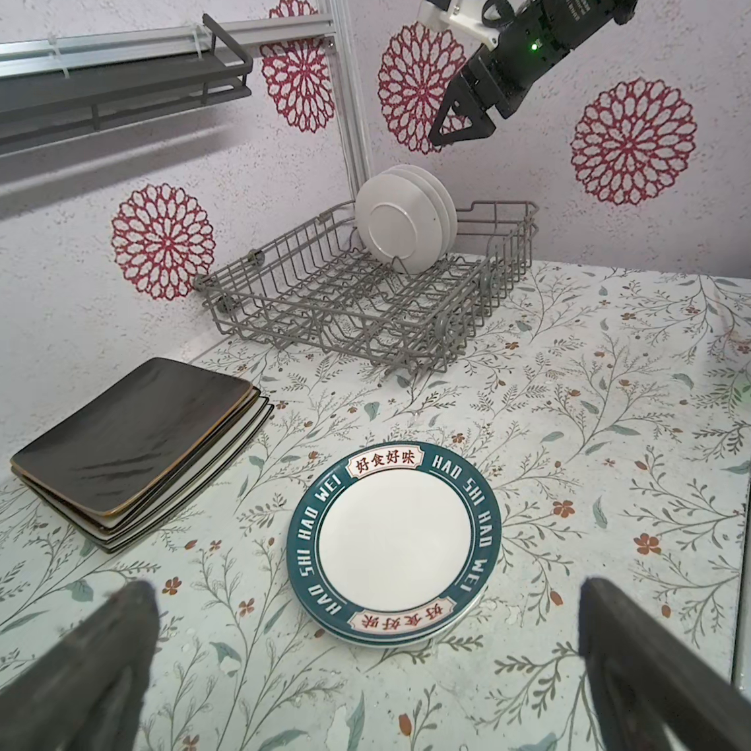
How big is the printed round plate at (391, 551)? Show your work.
Real span ≈ 17.9 cm
Edges: (316, 620), (471, 464)
Span in pixels = √((471 - 316)² + (620 - 464)²) = 220 px
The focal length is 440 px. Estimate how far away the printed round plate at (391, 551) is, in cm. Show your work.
Depth = focal length · real span / span in pixels = 440 · 17.9 / 220 = 35.8 cm
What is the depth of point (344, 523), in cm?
39.8
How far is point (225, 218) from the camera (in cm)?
79.1
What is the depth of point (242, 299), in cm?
81.4
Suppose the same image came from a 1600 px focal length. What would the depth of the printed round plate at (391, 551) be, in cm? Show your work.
Depth = focal length · real span / span in pixels = 1600 · 17.9 / 220 = 130.2 cm
